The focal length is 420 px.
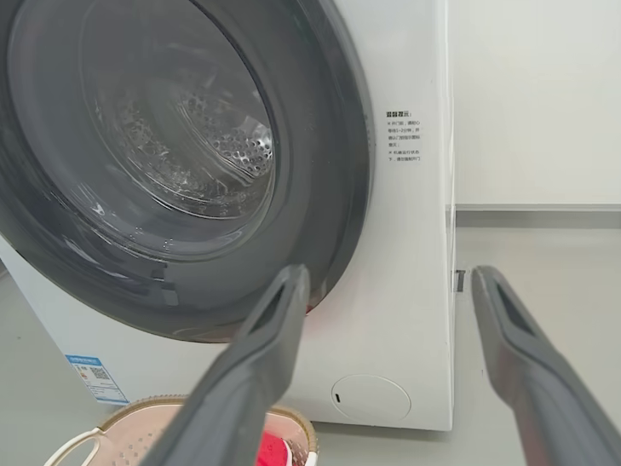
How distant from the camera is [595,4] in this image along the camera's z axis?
0.769 m

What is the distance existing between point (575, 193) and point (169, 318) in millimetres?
929

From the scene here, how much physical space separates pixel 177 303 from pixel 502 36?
0.821 m

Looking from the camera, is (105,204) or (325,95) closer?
(325,95)

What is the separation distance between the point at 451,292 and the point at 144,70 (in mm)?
397

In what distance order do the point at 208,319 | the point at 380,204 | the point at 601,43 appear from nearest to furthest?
1. the point at 380,204
2. the point at 208,319
3. the point at 601,43

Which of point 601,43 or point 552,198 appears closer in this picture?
point 601,43

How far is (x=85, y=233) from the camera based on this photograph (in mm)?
544

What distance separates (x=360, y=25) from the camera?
34.7 cm

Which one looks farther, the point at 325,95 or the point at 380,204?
the point at 380,204

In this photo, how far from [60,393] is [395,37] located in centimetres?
86.2

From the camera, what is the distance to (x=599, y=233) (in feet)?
3.146

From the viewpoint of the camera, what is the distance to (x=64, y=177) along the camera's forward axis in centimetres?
53.9

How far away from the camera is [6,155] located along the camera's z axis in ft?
1.715

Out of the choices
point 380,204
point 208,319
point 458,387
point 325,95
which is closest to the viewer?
point 325,95

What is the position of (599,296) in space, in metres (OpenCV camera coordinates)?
(0.579, 0.125, 0.753)

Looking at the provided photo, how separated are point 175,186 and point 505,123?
2.464 ft

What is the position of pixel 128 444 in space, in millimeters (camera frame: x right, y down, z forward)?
(-234, 272, 546)

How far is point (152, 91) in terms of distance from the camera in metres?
0.473

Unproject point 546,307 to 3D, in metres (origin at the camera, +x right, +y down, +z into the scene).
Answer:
(0.466, 0.146, 0.758)

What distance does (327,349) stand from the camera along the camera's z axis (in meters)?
0.522

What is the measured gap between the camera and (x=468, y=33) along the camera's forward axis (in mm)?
875

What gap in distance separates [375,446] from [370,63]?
1.668 feet
